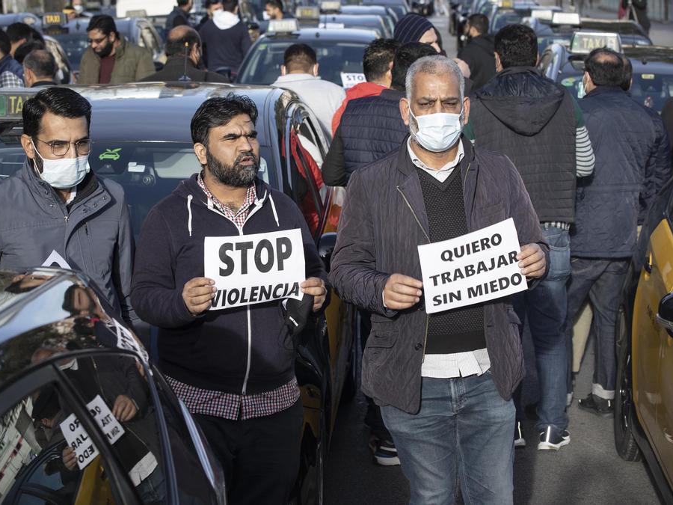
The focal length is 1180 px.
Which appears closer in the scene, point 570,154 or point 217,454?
point 217,454

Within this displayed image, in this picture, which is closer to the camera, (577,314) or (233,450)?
(233,450)

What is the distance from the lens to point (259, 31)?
22.1 metres

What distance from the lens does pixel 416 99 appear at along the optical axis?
4141 mm

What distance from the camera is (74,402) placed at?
8.34ft

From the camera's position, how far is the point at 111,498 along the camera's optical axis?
2.68 meters

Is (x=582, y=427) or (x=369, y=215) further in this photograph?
(x=582, y=427)

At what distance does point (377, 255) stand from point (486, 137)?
219 centimetres

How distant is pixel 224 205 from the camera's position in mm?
4216

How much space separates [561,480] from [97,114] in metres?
3.01

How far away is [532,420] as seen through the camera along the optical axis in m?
7.06

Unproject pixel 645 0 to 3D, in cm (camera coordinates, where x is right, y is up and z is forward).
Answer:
(705, 575, 2721)

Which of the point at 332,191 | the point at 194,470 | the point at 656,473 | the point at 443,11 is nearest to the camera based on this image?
the point at 194,470

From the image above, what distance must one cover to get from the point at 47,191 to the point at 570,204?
2833 millimetres

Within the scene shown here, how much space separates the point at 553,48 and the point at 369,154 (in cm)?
737

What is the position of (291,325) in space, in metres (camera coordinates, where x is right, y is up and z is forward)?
(-0.16, -0.25, 4.13)

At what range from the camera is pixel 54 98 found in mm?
4443

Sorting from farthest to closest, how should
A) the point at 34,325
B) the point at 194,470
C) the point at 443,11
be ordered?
the point at 443,11 > the point at 194,470 > the point at 34,325

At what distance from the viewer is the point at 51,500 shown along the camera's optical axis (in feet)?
8.66

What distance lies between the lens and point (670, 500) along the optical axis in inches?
199

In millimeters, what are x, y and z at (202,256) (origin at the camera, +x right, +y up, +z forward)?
(-472, -16, 4143)

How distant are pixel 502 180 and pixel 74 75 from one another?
1140 centimetres

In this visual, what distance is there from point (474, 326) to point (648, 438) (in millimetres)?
1834
